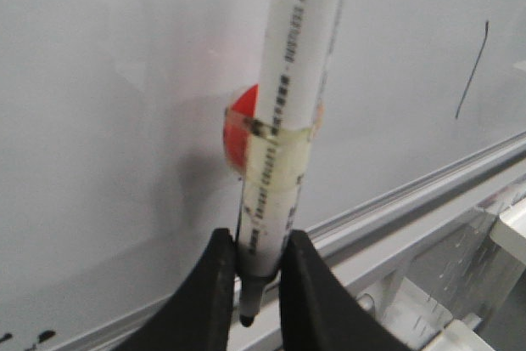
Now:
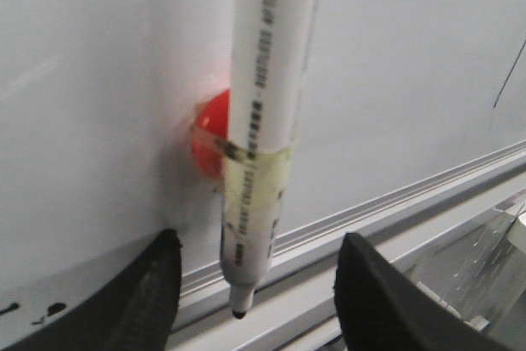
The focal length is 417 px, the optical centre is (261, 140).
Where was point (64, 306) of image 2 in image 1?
[53, 333]
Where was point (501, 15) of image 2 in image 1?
[452, 36]
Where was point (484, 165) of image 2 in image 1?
[454, 171]
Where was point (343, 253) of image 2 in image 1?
on the gripper
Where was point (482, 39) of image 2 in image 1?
[435, 59]
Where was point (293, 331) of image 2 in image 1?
[277, 341]
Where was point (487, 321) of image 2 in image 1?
[480, 319]
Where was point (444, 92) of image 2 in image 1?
[404, 109]
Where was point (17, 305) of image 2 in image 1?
[10, 335]
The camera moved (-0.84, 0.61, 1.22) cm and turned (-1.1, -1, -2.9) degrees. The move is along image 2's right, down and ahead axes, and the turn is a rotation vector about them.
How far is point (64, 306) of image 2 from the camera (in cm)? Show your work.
In image 1: (53, 333)
Lens distortion: small
With the camera's turn undone = (53, 333) rotated by (1.1, 1, 2.9) degrees = (55, 311)
Shift in x = 55 − 64 = -9 px, too small to triangulate
Estimated depth ≈ 11.2 cm
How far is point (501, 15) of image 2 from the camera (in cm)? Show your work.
In image 1: (452, 36)
Lens distortion: small
With the camera's turn undone = (452, 36) rotated by (1.1, 1, 2.9) degrees = (467, 37)
Shift in x = 467 − 501 = -34 px
Pixels from centre = 467 − 261 = 206 px
Depth = (focal length × move right − pixels from centre × move ahead) ÷ shift = (417 × (-0.84) − 206 × 1.22) ÷ (-34) = (-350.28 − 251.32) ÷ (-34) = -601.6 ÷ (-34) = 17.7 cm
